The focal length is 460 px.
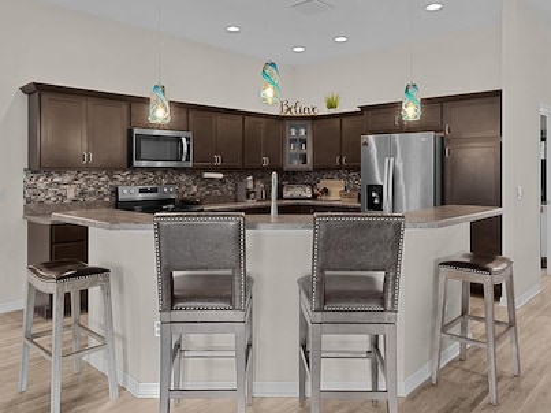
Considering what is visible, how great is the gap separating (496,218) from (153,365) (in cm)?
359

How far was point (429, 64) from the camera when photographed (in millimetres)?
5714

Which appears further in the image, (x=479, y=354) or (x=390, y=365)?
(x=479, y=354)

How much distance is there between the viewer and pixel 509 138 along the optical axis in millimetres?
4492

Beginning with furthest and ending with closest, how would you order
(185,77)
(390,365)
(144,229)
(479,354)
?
(185,77)
(479,354)
(144,229)
(390,365)

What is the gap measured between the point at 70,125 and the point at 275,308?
117 inches

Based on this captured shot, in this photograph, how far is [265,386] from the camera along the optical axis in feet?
9.12

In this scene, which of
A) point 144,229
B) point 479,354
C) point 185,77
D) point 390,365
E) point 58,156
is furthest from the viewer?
point 185,77

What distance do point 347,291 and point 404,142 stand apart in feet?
10.8

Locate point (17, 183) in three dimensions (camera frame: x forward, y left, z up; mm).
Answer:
(4471, 2497, 223)

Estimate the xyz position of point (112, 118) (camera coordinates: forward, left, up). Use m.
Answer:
(4.78, 1.69, 0.92)

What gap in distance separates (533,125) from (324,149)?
261cm

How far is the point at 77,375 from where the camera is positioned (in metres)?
3.06

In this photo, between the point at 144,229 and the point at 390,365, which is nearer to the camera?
the point at 390,365

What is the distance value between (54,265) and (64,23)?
3068 millimetres

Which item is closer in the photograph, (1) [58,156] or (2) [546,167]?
(1) [58,156]

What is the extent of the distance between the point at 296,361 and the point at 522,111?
3488 mm

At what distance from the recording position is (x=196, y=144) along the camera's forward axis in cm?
561

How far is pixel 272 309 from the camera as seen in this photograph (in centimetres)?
276

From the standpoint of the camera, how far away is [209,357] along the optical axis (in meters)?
2.71

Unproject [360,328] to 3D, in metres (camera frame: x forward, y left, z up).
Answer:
(2.24, -0.40, -0.57)

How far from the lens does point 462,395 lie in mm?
2812

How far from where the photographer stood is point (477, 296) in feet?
16.4
